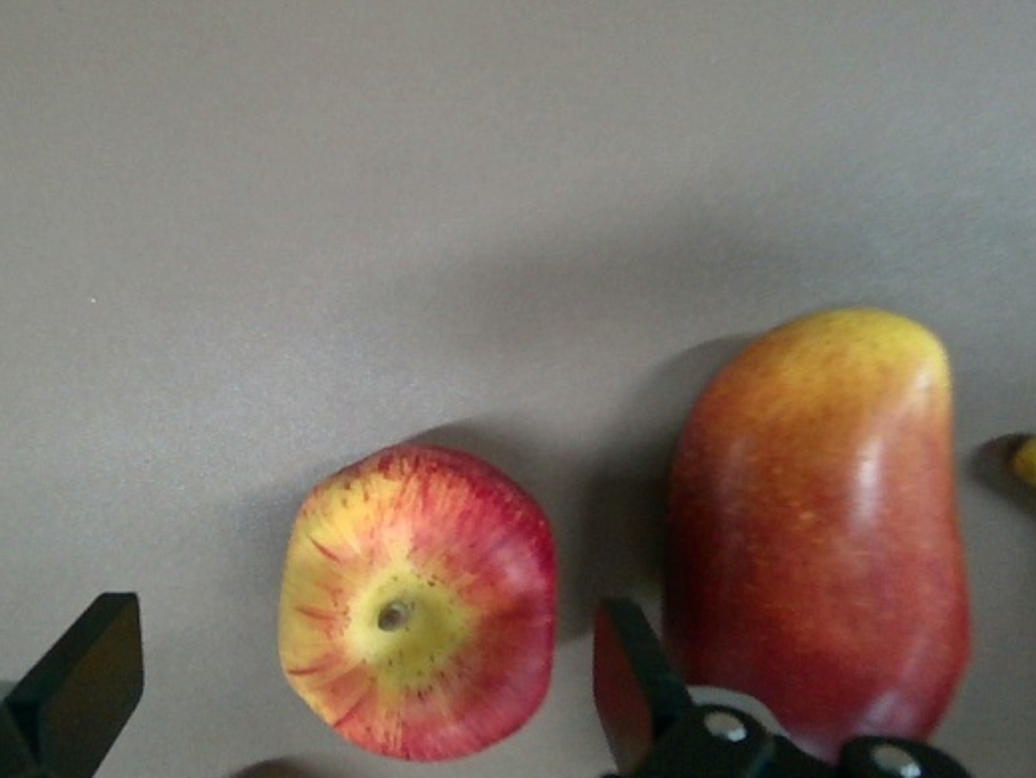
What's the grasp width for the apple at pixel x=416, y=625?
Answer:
Approx. 6.0cm.
